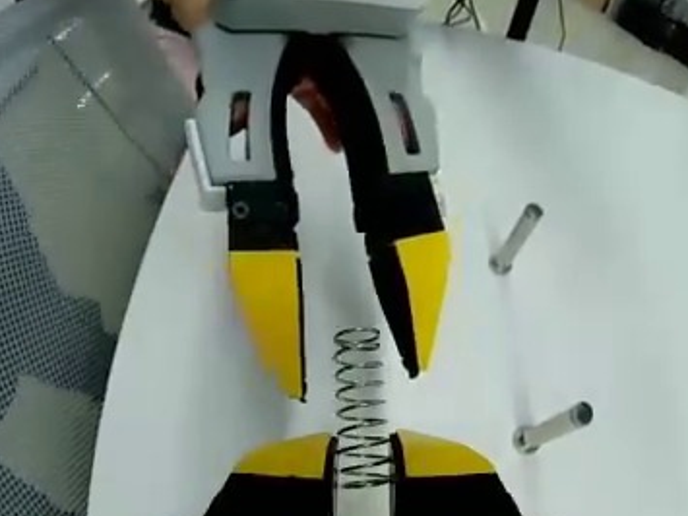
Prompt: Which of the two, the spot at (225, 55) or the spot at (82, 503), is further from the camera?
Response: spot at (82, 503)

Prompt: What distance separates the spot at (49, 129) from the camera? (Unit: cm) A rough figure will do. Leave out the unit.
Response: 20

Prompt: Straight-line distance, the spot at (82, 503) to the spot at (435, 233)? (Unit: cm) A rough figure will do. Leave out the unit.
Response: 25

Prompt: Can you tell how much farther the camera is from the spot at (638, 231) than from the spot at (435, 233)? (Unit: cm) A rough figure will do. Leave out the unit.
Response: 17

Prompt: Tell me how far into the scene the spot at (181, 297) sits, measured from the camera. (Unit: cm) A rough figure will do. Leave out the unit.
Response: 23

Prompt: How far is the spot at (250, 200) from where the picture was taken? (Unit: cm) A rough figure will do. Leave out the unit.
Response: 12

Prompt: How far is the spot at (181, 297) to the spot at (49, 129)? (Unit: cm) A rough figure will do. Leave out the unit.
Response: 14

